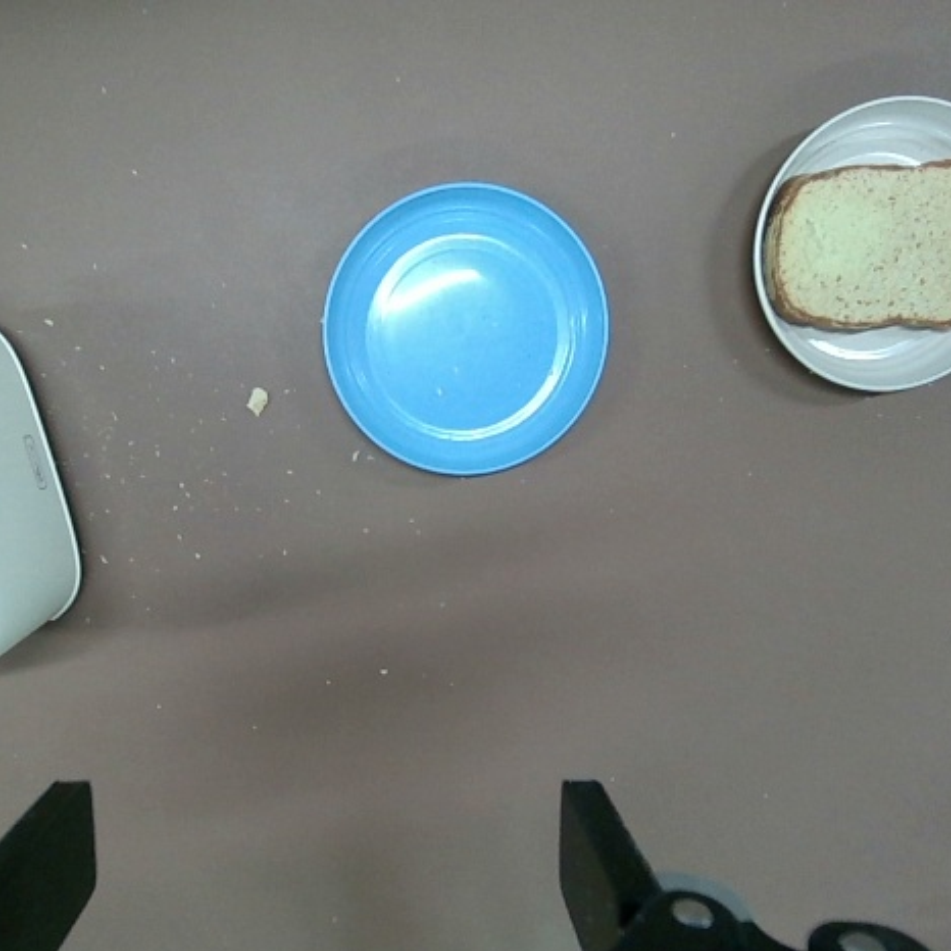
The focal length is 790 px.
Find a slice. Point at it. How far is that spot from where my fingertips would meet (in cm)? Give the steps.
Where the fingertips would meet: pixel (330, 797), depth ≈ 16.4 cm
Slice: pixel (866, 245), depth ≈ 54.6 cm
Forward = object depth − fingertip depth = 54.6 − 16.4 = 38.2 cm
Right of the fingertips ≈ 34.9 cm
Down from the fingertips ≈ -23.8 cm
Distance = √(forward² + right² + down²) = √(38.2² + 34.9² + (-23.8)²) = 57.0 cm
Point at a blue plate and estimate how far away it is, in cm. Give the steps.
Pixel: (466, 317)
Edges: (363, 431), (567, 227)
Apparent span = √((567 − 363)² + (431 − 227)²) = 288 px
Physical span ≈ 19.8 cm
Distance = focal length × physical span ÷ apparent span = 790 × 19.8 ÷ 288 = 54.3 cm
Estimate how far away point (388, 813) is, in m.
0.628
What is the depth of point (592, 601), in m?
0.605
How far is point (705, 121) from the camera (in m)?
0.554
